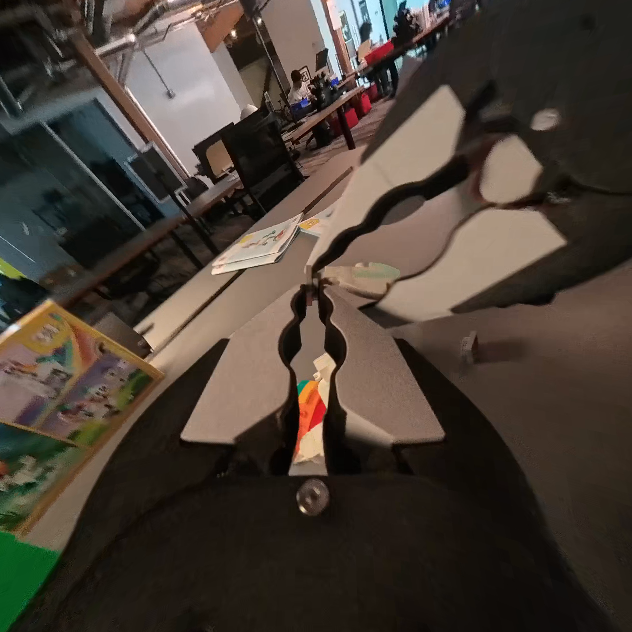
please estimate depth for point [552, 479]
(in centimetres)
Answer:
It's 12.5cm away.
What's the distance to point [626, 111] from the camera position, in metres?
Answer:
The camera is 0.071m from point [626, 111].
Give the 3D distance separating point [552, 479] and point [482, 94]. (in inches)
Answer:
That's roughly 6.6in.
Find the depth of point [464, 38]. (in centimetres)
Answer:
It's 9.1cm away.
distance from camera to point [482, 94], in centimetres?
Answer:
Close to 9.3cm.
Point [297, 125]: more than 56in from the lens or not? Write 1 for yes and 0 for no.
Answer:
1
